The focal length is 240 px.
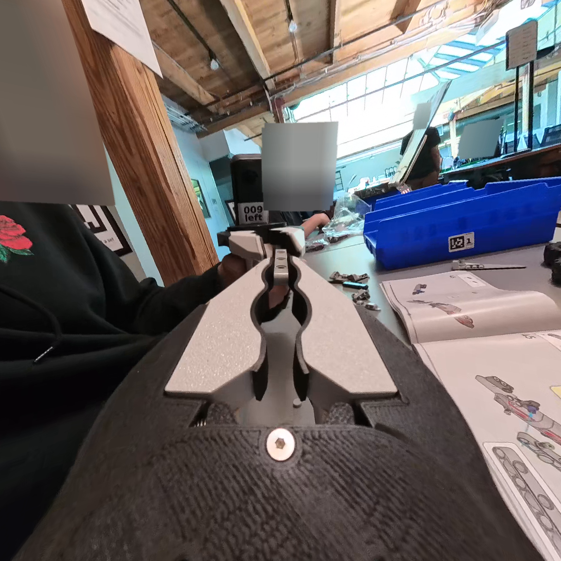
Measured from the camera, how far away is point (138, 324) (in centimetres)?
37.7

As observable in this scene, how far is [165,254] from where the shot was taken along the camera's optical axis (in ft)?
2.839

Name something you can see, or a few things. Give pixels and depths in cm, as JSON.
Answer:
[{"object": "open instruction booklet", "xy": [485, 349], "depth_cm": 21.3}, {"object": "short light-grey Lego beam", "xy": [280, 267], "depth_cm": 13.1}]

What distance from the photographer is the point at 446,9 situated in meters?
3.794

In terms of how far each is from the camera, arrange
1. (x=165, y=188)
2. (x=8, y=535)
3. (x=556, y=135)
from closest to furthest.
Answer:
1. (x=8, y=535)
2. (x=165, y=188)
3. (x=556, y=135)

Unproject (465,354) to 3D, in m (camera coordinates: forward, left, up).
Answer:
(0.212, -0.167, -0.067)

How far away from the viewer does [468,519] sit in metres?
0.040

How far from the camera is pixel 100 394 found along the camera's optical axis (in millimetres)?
238

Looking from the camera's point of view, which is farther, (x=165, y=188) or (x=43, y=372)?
(x=165, y=188)

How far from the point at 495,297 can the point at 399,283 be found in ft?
0.491

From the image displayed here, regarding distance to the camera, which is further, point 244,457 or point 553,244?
point 553,244

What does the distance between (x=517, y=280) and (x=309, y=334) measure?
0.386 m

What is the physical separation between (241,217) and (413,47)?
19.796 ft

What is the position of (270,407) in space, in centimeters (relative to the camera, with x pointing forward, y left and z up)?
(22.0, 0.9, -11.9)

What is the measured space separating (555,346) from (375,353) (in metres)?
0.234

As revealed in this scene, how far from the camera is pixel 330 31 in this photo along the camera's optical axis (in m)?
3.847

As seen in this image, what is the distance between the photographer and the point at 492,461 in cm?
13.7

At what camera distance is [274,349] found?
12.25 inches
